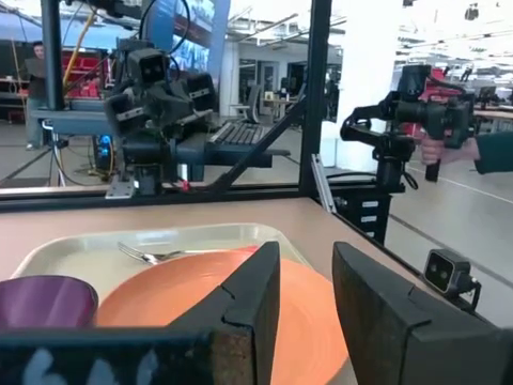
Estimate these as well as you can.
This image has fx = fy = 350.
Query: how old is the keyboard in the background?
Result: can't tell from the photo
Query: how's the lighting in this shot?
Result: The room is brightly lit, with the background looking a bit washed out.
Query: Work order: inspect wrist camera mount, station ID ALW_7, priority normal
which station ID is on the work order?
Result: ALW_7
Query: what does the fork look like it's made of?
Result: shiny metal
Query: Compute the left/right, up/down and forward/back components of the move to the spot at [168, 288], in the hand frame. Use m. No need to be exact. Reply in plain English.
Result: 0.14 meters to the left, 0.18 meters down and 0.24 meters forward, relative to the hand.
